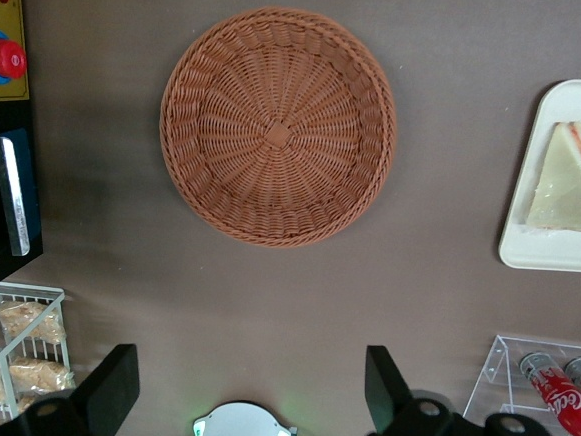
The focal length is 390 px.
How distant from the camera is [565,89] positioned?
0.498 metres

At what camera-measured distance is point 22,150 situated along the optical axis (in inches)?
19.43

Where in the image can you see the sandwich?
[563,187]

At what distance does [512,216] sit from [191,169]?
1.508ft

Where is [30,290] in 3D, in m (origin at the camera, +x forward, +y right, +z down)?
(0.642, -0.441, 0.123)

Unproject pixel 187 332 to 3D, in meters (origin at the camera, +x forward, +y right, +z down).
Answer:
(0.671, -0.181, 0.201)

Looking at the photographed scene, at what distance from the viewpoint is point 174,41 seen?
1.640 ft

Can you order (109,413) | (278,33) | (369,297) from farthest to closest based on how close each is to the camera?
(369,297) → (278,33) → (109,413)

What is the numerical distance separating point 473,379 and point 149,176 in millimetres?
644

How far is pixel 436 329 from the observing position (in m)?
0.645

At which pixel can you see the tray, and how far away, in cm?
(536,246), 57.8 cm

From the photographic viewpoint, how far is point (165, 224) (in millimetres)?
596

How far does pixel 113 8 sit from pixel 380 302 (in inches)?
22.24

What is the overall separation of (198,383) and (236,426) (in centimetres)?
10.6

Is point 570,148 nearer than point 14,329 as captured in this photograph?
Yes

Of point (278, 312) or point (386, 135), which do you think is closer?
point (386, 135)

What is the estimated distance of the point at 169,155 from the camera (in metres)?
0.500

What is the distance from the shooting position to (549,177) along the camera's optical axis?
1.759ft

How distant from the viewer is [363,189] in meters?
0.510

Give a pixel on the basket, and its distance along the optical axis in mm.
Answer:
[278,125], 519 mm
